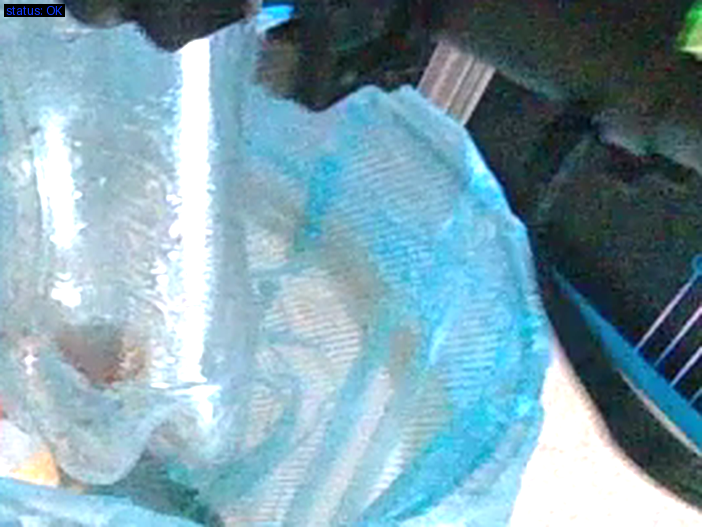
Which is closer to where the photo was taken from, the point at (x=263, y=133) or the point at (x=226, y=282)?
The point at (x=226, y=282)
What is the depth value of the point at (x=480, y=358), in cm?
Approximately 37.4 centimeters
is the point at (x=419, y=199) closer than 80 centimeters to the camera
Yes
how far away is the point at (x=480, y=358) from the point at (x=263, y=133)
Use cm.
Approximately 14.9 centimeters
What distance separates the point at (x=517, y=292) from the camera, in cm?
Approximately 37.1 centimeters
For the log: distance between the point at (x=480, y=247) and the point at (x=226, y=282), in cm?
Approximately 18.4 centimeters
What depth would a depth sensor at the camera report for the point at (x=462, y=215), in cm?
Approximately 40.4 centimeters
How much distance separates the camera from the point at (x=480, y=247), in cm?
Approximately 39.4 centimeters
